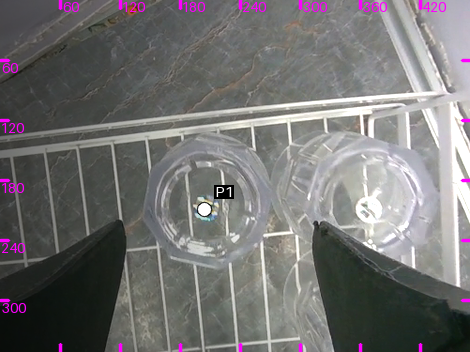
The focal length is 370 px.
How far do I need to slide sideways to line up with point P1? 0.7 centimetres left.
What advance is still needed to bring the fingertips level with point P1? ~3.1 centimetres.
